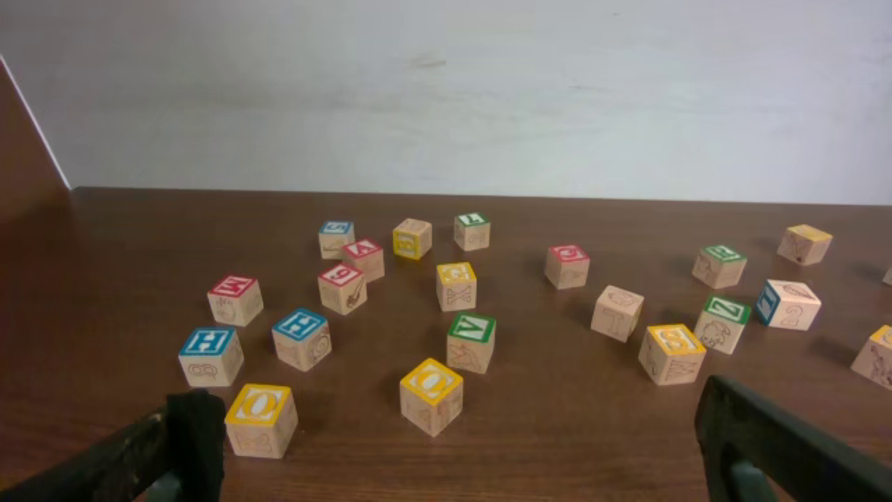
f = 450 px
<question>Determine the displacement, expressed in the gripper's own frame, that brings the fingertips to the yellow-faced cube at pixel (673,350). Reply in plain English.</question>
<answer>Go 16.3 centimeters right, 13.2 centimeters down and 18.7 centimeters forward.</answer>
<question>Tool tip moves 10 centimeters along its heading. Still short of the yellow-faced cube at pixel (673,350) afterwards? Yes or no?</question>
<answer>Yes</answer>
